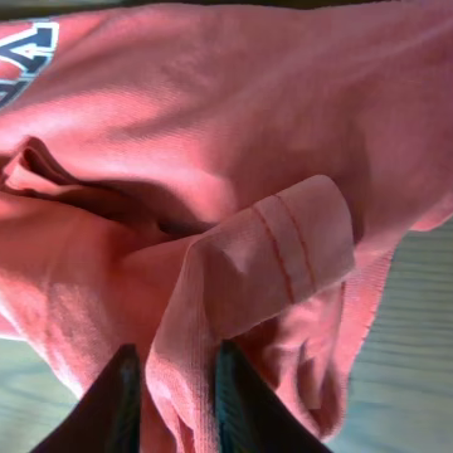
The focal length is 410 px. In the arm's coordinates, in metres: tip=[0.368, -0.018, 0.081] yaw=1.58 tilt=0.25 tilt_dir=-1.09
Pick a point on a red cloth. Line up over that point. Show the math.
Red cloth: at (209, 151)
Going straight down, the gripper lands at: (219, 220)
Error right in the picture ≈ -0.005 m
Error up in the picture ≈ 0.027 m
Picture right, in the arm's axes = (cos(yaw), sin(yaw)) = (cos(1.58), sin(1.58)) = (-0.009, 1.000)
Picture up, in the arm's axes = (-sin(yaw), cos(yaw)) = (-1.000, -0.009)
Move = error right × picture right + error up × picture up = -0.005 × (-0.009, 1.000) + 0.027 × (-1.000, -0.009) = (-0.027, -0.005) m
Goal = tip + move = (0.368, -0.018) + (-0.027, -0.005) = (0.341, -0.023) m
Distance to move = √((-0.027)² + (-0.005)²) = 0.027 m
Lined up already (within 0.02 m)? 0.027 ≥ 0.02, so no
